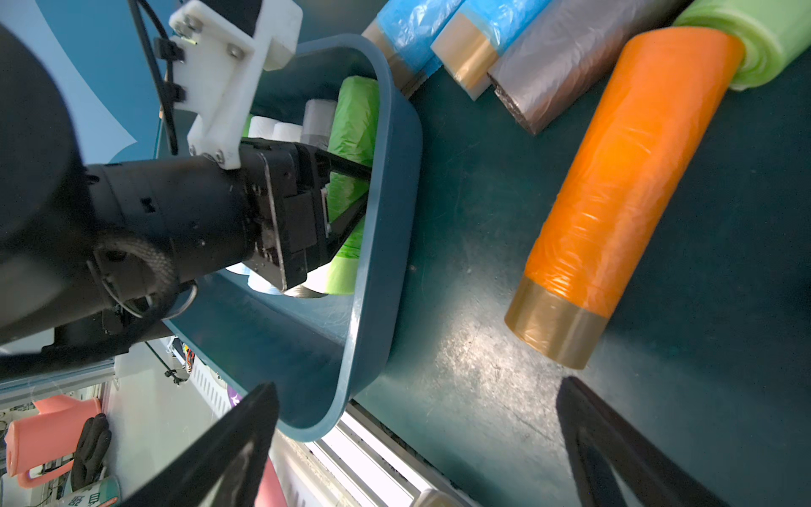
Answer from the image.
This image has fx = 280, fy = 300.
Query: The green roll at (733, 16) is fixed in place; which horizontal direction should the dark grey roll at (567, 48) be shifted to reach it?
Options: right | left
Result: right
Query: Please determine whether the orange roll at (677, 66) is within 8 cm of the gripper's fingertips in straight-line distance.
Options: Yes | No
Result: No
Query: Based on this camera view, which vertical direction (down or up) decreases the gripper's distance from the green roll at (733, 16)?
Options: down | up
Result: up
